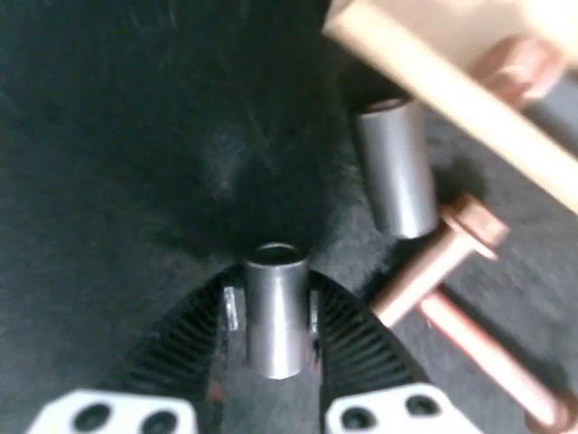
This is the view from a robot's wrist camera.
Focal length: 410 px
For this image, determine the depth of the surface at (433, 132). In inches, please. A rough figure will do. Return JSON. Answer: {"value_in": 5}
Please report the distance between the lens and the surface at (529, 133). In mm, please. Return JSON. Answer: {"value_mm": 104}
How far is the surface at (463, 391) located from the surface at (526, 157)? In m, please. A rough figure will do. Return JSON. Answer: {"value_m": 0.10}
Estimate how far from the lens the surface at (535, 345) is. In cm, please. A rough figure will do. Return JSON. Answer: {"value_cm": 15}
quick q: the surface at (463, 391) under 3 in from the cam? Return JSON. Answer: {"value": false}
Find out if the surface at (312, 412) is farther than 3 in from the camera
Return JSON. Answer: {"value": true}
